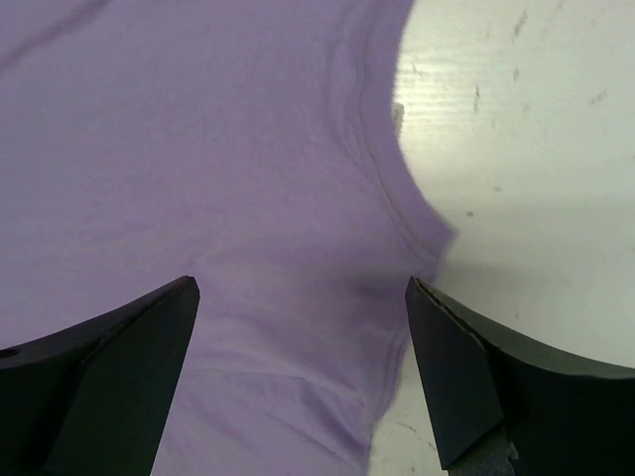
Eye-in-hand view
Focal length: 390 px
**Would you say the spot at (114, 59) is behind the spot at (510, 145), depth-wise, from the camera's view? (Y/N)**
Y

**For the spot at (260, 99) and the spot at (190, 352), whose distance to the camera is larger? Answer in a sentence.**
When the spot at (260, 99) and the spot at (190, 352) are compared by camera distance, the farther is the spot at (190, 352).

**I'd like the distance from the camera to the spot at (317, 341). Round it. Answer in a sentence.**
The depth at the spot at (317, 341) is 11 inches.

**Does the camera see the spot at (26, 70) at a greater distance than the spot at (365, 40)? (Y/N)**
Y

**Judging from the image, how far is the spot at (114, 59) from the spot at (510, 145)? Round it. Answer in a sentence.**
Measured in 3D, the distance from the spot at (114, 59) to the spot at (510, 145) is 11 inches.

